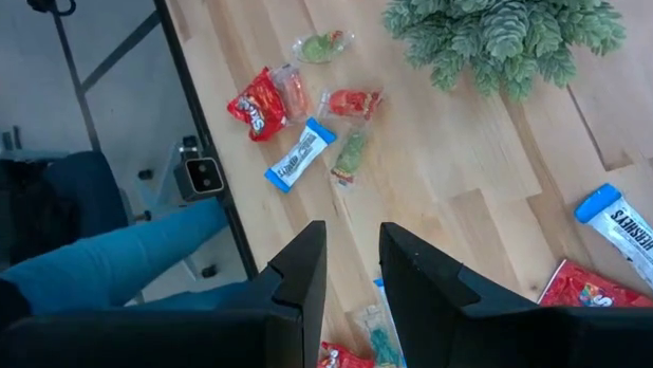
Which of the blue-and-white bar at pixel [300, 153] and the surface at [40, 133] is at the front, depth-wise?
The blue-and-white bar at pixel [300, 153].
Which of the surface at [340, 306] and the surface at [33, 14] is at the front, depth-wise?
The surface at [340, 306].
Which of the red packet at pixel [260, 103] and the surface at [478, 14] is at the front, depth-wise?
The surface at [478, 14].
